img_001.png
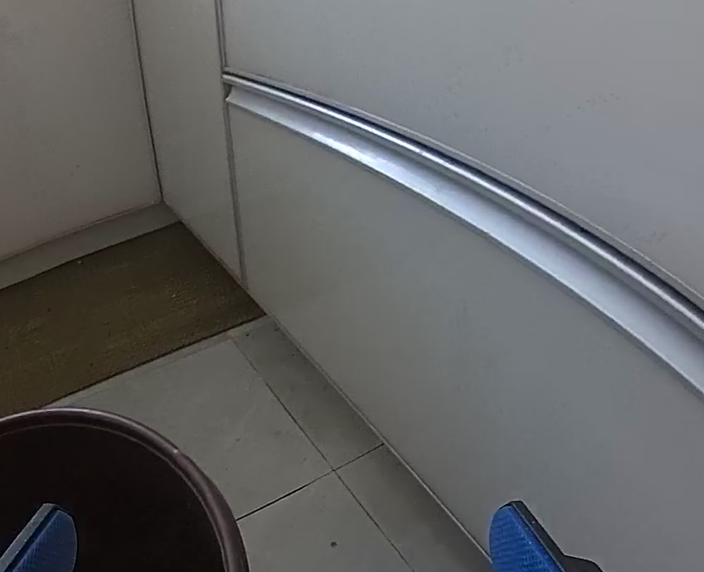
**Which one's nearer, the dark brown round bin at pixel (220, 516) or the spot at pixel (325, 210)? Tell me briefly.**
Looks like the dark brown round bin at pixel (220, 516).

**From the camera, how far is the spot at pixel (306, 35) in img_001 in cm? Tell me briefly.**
It's 42.0 centimetres away.

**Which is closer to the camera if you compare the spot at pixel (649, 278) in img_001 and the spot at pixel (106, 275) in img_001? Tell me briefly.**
The spot at pixel (649, 278) in img_001 is the nearer one.

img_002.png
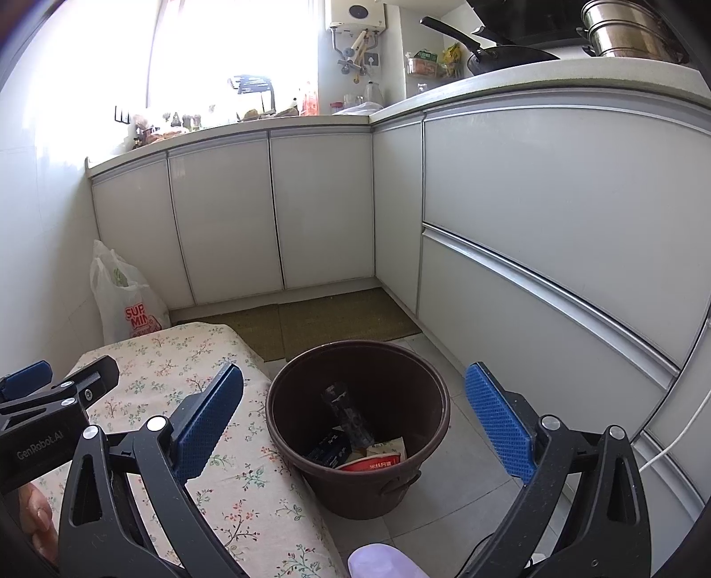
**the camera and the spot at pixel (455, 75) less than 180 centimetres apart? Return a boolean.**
true

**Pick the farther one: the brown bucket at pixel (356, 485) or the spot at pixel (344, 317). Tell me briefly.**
It would be the spot at pixel (344, 317).

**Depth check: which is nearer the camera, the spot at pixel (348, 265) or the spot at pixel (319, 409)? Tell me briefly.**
The spot at pixel (319, 409), I think.

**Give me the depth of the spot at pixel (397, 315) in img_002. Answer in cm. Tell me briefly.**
Around 110.3 centimetres.

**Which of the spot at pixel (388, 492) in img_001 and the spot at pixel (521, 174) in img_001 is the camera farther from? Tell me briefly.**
I think the spot at pixel (388, 492) in img_001.

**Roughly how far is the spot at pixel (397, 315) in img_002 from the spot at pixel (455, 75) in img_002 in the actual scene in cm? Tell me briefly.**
Close to 126.9 centimetres.

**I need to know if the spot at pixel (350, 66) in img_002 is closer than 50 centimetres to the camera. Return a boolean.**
false

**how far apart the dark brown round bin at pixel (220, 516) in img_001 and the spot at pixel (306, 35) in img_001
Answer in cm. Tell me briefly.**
Somewhere around 39.1 centimetres.

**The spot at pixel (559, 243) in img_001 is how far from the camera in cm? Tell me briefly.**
I'd estimate 28.8 centimetres.

